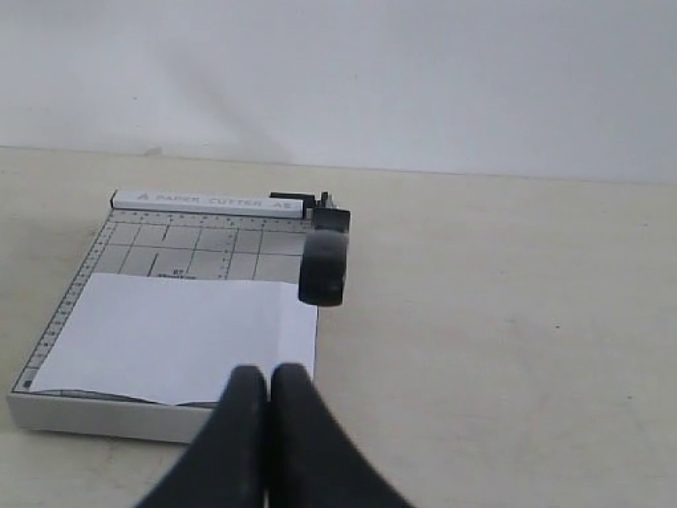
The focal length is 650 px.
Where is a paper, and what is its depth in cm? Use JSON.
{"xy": [161, 340], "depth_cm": 43.6}
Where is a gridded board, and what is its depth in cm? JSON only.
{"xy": [137, 243], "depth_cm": 52.8}
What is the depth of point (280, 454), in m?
0.09
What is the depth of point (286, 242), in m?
0.53
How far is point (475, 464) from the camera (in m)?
0.40
